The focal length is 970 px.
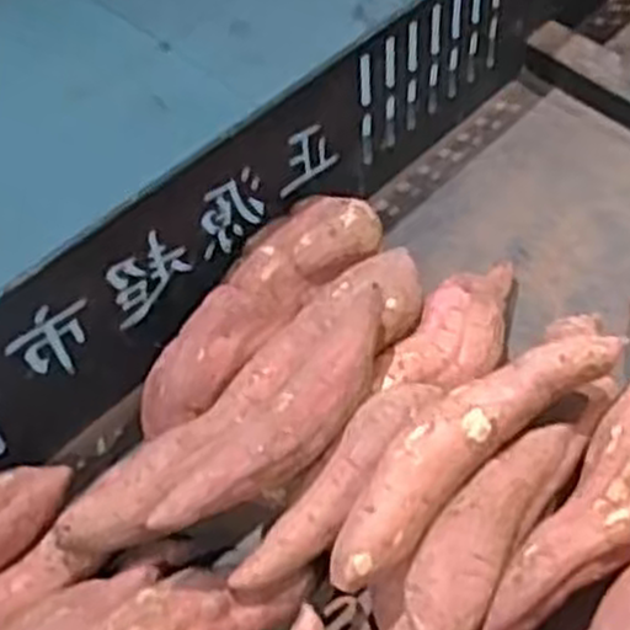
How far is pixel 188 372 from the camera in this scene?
2.065 feet

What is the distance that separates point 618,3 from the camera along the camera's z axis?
0.92 m

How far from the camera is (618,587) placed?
0.49 metres

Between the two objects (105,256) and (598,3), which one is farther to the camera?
(598,3)

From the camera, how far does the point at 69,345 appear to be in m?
0.62

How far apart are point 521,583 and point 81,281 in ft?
1.01

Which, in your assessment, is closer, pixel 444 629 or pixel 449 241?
pixel 444 629

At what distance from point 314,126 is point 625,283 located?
0.849ft

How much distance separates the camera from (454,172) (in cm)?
80.0

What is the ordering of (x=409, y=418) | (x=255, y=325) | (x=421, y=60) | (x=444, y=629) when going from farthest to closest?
(x=421, y=60)
(x=255, y=325)
(x=409, y=418)
(x=444, y=629)

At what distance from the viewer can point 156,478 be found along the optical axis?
573 millimetres

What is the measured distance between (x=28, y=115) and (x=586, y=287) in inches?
62.17

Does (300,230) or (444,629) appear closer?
(444,629)

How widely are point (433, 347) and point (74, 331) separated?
22.2 cm

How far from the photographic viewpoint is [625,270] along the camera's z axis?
0.73 m

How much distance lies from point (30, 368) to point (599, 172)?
0.47 meters

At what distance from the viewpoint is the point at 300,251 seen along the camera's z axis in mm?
662

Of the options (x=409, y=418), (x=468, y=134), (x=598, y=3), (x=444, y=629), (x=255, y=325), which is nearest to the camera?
(x=444, y=629)

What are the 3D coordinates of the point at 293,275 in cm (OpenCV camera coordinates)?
(-1.3, -2.6, 66.1)

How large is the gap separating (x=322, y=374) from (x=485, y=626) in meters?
0.17

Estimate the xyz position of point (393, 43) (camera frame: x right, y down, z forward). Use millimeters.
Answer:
(57, -188, 699)

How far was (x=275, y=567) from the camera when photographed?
0.54 metres

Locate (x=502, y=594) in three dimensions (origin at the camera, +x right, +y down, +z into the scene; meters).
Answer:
(0.100, 0.150, 0.499)
